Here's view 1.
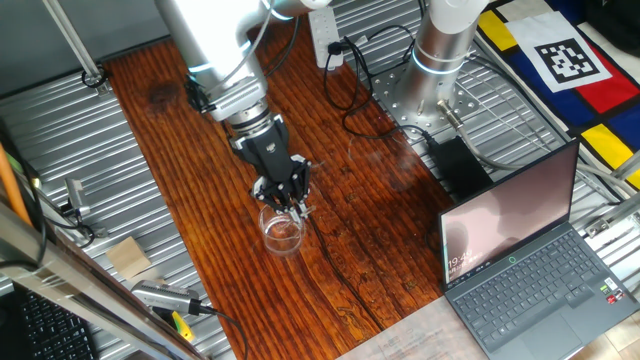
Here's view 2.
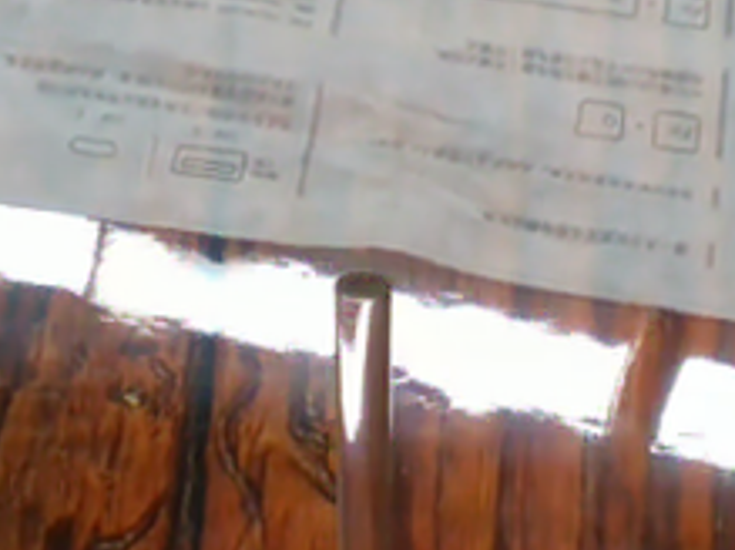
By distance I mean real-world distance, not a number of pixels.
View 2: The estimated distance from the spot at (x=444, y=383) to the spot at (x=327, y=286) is 2.0 inches.
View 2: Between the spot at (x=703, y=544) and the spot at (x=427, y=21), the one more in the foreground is the spot at (x=703, y=544).
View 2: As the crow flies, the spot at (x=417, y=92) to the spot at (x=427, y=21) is 1.2 inches.
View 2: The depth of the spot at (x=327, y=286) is 19.2 inches.
